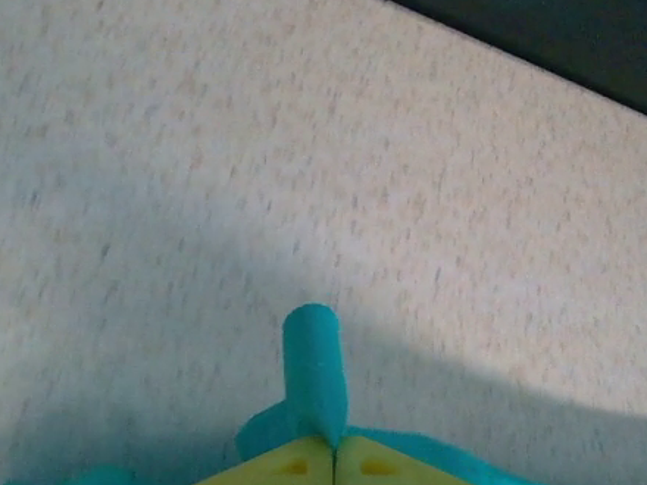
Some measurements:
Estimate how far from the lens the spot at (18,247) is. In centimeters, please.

~23.7 cm

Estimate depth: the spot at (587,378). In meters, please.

~0.348 m

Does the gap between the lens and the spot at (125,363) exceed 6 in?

Yes

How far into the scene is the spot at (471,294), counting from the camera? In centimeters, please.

~32.9 cm

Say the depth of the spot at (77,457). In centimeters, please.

~22.2 cm

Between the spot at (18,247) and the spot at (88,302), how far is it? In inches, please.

~1.4 in

